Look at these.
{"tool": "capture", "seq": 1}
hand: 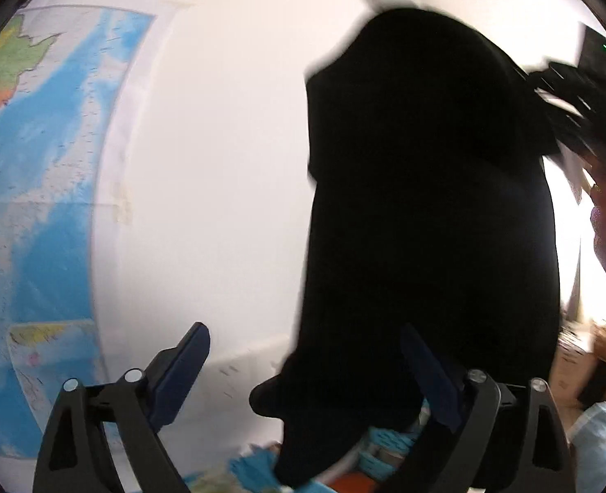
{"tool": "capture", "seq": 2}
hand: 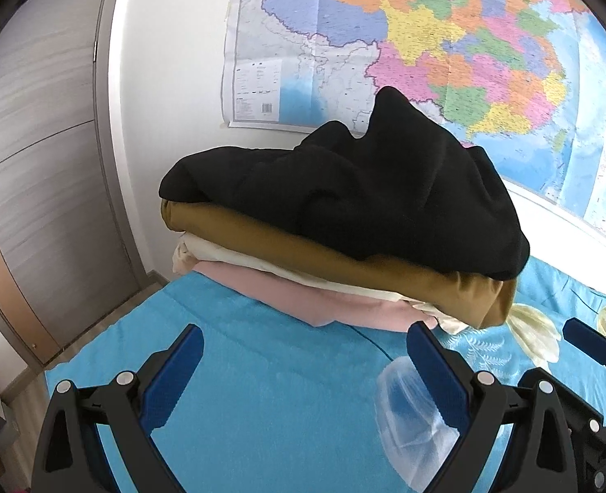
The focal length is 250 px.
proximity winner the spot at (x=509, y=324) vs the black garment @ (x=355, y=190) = the black garment @ (x=355, y=190)
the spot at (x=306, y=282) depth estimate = 233 millimetres
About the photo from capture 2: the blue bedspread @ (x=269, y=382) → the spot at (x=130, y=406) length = 166 millimetres
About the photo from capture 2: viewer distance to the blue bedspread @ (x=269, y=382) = 196 millimetres
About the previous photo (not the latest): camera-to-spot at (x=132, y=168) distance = 198 millimetres
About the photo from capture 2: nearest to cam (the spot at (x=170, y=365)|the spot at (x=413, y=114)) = the spot at (x=170, y=365)
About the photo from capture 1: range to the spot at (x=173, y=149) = 226 millimetres
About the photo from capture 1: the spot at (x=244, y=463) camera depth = 279 millimetres
